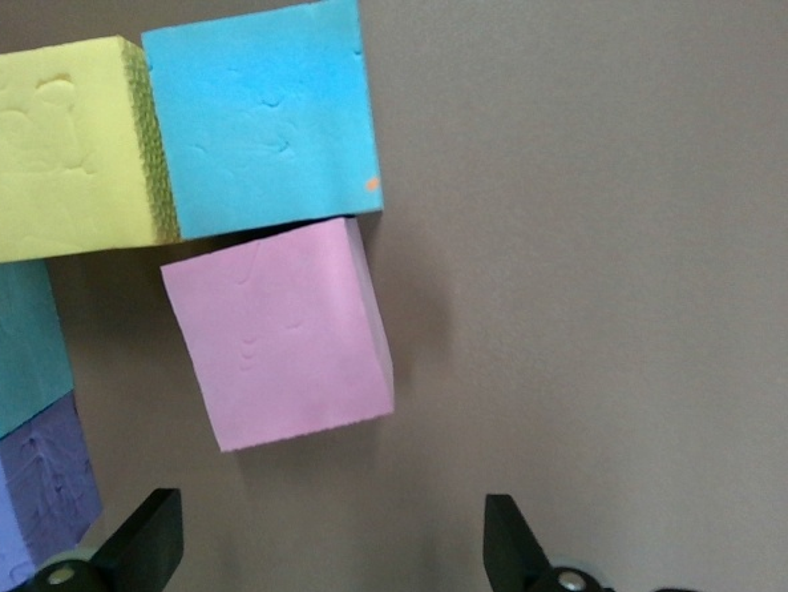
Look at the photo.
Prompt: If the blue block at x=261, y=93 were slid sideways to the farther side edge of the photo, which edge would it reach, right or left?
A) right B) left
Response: A

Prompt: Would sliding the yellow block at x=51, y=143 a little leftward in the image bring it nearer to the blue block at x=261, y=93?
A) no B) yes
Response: A

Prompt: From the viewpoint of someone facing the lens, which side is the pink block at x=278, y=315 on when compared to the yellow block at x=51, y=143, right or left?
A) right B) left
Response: B

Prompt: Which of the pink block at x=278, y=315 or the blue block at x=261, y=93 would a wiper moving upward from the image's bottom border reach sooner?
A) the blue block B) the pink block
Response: B

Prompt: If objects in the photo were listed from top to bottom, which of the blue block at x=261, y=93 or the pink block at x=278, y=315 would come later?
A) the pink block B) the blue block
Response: A

